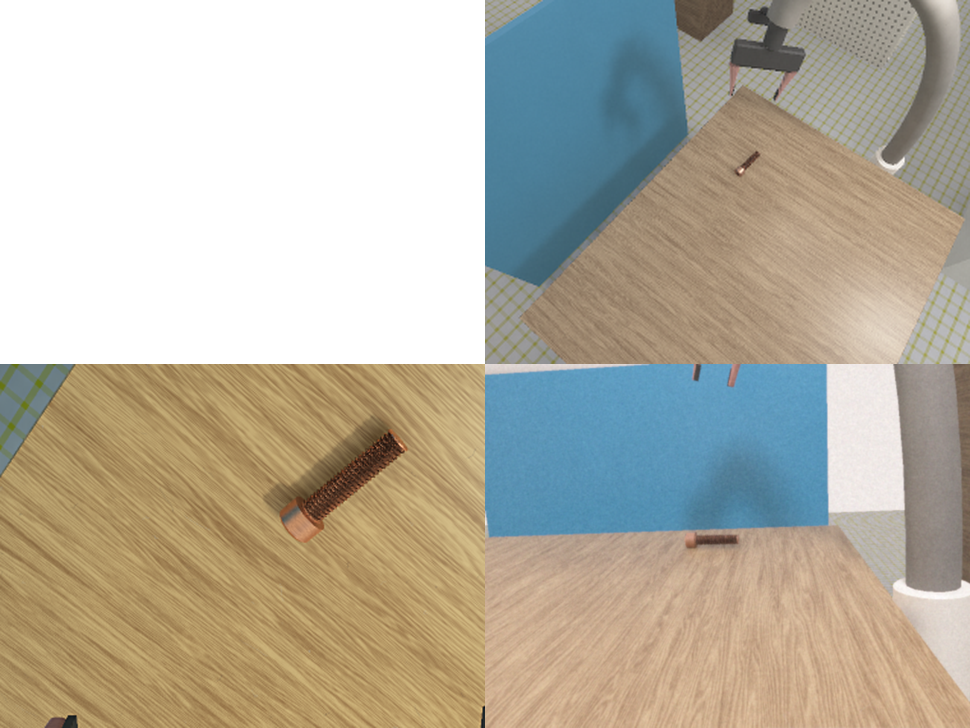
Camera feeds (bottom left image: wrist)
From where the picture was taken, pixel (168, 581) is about 49 centimeters away.
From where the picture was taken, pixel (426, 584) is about 45 centimeters away.
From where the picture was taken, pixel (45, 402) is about 110 centimeters away.
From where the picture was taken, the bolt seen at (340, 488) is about 41 centimeters away.
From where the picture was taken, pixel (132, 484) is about 46 centimeters away.
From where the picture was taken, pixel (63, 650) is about 55 centimeters away.
